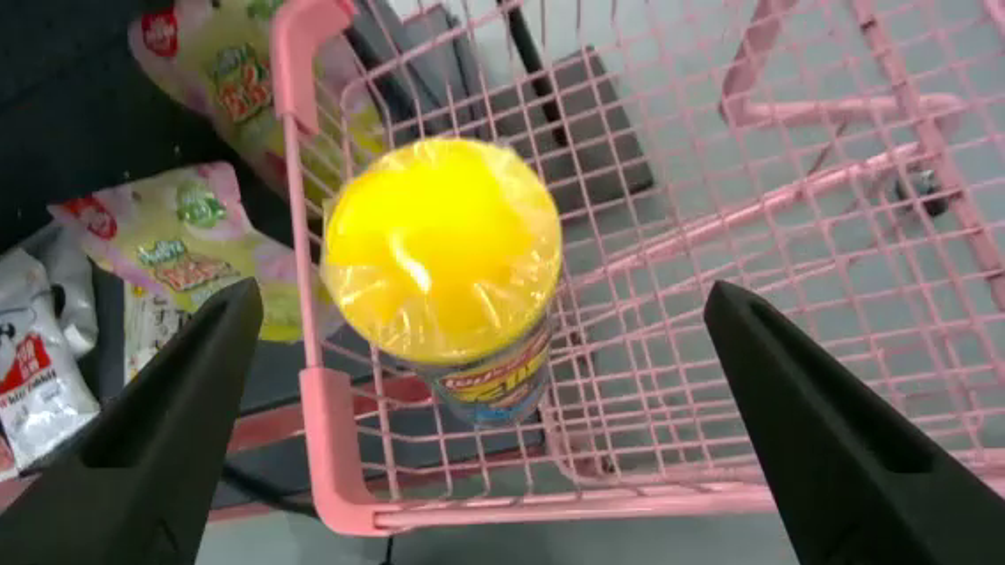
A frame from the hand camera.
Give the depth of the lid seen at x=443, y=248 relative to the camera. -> 16.8 cm or so.
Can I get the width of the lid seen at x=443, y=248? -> Around 7.0 cm across.
